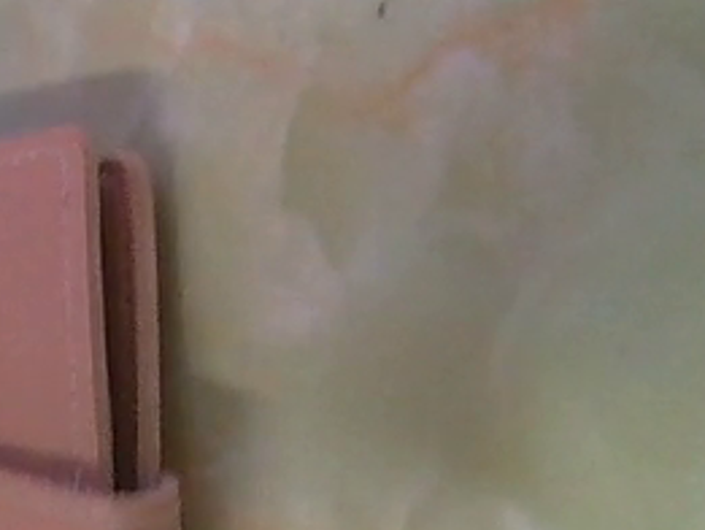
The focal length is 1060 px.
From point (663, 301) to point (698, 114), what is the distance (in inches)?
0.67

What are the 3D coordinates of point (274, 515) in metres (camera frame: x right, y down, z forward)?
(-0.010, 0.030, 0.129)

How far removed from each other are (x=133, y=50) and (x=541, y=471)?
74mm

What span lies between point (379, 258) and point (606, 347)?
0.026m

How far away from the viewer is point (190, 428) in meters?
0.136

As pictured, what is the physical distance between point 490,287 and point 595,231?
12mm

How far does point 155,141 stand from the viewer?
13.7 centimetres

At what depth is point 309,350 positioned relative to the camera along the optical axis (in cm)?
12.5

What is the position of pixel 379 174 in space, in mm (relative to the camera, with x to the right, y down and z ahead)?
(3, -10, 118)

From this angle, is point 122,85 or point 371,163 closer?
point 371,163

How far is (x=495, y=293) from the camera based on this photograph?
0.365ft

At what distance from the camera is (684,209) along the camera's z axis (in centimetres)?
10.1

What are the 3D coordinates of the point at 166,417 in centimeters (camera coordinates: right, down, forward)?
(-2.5, 2.0, 13.8)

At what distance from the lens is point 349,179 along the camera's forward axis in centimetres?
12.0

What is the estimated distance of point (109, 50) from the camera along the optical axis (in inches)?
5.53

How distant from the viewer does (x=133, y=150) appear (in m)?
0.139

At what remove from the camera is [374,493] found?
0.396ft

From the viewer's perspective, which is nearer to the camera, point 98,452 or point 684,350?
point 684,350

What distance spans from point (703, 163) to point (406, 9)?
0.114ft

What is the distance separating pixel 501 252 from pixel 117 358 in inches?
1.89

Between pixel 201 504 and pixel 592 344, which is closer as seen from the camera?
pixel 592 344
